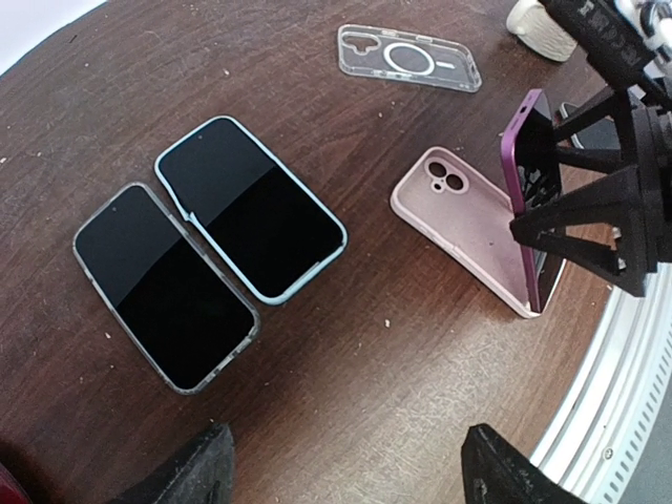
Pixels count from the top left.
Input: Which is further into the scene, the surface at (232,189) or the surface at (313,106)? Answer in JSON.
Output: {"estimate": "surface at (313,106)"}
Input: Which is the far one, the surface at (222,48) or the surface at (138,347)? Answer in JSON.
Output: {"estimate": "surface at (222,48)"}
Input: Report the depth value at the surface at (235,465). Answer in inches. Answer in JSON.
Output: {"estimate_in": 7.5}
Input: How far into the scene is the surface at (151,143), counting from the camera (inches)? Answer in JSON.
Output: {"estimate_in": 10.1}
